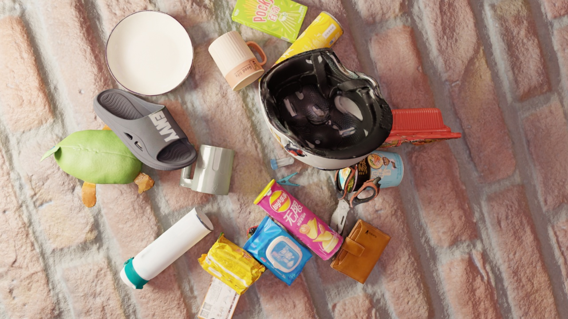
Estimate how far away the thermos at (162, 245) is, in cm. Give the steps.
Edges: (124, 282), (206, 215)
Real size across the view: about 24.0 cm
Size in pixels = sqrt((206 - 124)^2 + (282 - 215)^2) = 106 px
Focal length: about 410 px
Depth = focal length * real size / size in pixels = 410 * 24.0 / 106 = 92.8 cm
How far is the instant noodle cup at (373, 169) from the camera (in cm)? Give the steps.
Edges: (337, 175), (403, 166)
Real size across the view: about 15.1 cm
Size in pixels = sqrt((403 - 337)^2 + (175 - 166)^2) = 67 px
Depth = focal length * real size / size in pixels = 410 * 15.1 / 67 = 92.4 cm
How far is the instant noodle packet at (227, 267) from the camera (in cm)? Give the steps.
Edges: (210, 248), (254, 282)
Real size across the view: about 12.2 cm
Size in pixels = sqrt((254 - 210)^2 + (282 - 248)^2) = 56 px
Depth = focal length * real size / size in pixels = 410 * 12.2 / 56 = 89.3 cm
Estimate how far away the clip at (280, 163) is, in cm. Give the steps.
Edges: (270, 164), (294, 161)
Real size across the view: about 5.6 cm
Size in pixels = sqrt((294 - 270)^2 + (164 - 161)^2) = 24 px
Depth = focal length * real size / size in pixels = 410 * 5.6 / 24 = 95.7 cm
